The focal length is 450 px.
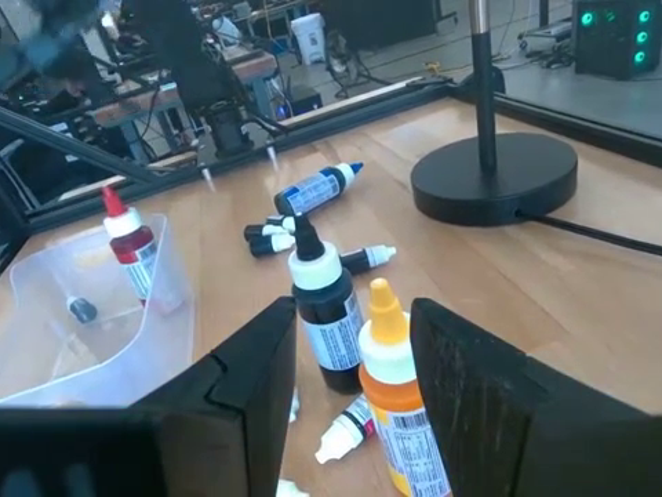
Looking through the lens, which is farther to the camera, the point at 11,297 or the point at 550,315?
the point at 11,297

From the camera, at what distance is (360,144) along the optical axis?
2.162 feet

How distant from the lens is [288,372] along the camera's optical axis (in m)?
0.089

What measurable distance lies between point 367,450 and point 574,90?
363.2 centimetres

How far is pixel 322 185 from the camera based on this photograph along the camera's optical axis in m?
0.497

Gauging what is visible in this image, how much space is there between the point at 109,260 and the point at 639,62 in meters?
3.788

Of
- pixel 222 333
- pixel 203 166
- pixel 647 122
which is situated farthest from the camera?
pixel 647 122

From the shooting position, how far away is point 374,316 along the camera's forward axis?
16.9 cm

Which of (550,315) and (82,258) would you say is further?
(82,258)

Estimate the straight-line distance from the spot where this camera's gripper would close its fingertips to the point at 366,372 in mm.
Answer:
76

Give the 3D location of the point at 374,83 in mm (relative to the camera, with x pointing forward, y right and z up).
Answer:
(3593, 345, 1319)

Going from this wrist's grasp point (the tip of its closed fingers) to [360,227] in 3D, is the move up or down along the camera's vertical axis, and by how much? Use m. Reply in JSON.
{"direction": "up", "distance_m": 0.040}

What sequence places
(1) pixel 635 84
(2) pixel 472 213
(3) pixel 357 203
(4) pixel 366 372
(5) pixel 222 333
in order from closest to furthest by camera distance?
1. (4) pixel 366 372
2. (5) pixel 222 333
3. (2) pixel 472 213
4. (3) pixel 357 203
5. (1) pixel 635 84

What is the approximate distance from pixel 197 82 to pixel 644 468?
0.678 m

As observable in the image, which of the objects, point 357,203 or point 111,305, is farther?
point 357,203

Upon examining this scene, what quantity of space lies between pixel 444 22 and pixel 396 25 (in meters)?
0.434

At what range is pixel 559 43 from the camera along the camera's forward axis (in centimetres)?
363.0

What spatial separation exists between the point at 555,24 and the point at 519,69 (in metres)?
0.417

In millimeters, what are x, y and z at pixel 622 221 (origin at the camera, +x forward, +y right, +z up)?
(358, 229, 21)

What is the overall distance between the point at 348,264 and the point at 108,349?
0.710 ft

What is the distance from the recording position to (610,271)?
315 mm

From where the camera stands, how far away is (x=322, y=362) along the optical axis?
0.875ft

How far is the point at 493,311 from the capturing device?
1.012 feet

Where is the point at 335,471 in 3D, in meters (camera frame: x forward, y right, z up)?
(0.235, 0.002, -0.117)

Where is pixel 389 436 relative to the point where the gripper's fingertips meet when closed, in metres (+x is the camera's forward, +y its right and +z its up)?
(0.079, 0.018, -0.061)

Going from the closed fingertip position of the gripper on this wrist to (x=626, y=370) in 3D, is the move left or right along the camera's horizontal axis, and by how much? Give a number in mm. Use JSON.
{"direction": "right", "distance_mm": 154}

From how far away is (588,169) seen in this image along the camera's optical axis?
0.442 m
